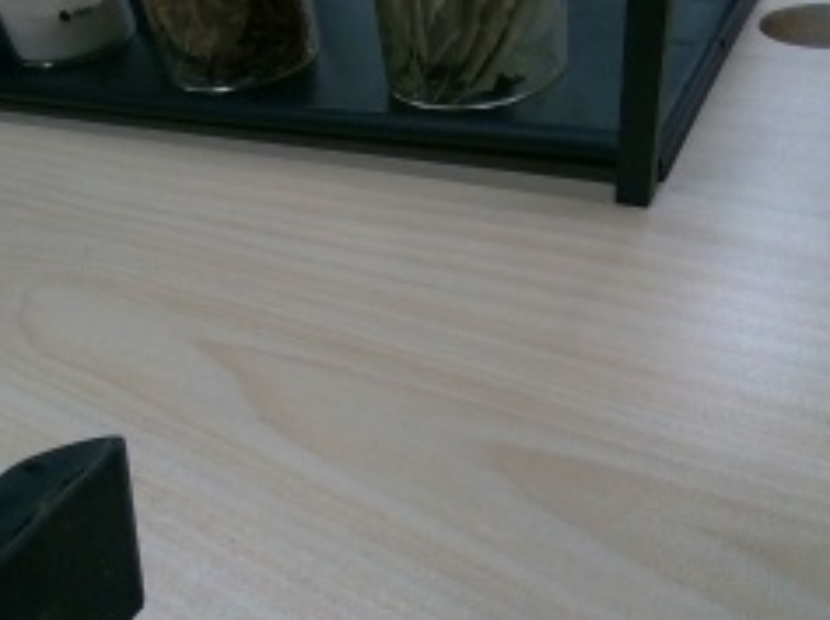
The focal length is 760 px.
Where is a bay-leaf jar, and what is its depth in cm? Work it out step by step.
Position in the image: (232, 36)
Endpoints: (159, 42), (316, 42)
Span in pixels = 316 - 159 = 157 px
Real span ~ 6.1 cm
Depth = focal length * real span / span in pixels = 760 * 6.1 / 157 = 29.5 cm
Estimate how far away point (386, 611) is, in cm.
13.9
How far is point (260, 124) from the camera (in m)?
0.276
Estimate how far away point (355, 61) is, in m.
0.304
